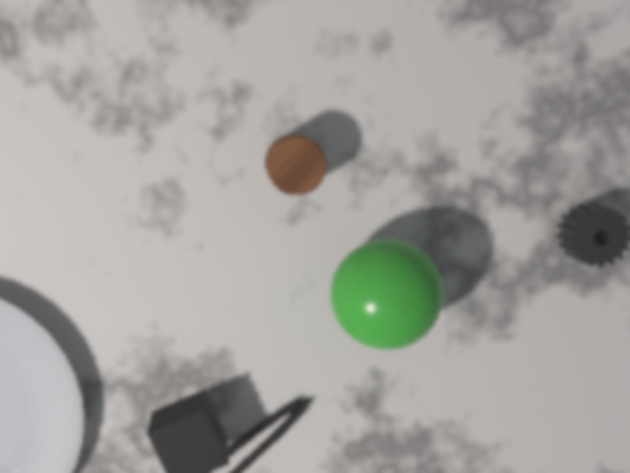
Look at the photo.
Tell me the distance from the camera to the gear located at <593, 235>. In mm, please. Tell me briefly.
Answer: Estimated at 463mm.
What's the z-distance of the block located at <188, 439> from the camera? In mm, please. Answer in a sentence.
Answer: It's about 445mm away.
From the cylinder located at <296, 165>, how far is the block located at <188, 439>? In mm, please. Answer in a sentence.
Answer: It comes to 154mm.
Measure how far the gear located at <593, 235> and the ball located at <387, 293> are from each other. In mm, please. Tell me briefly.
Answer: Estimated: 118mm.
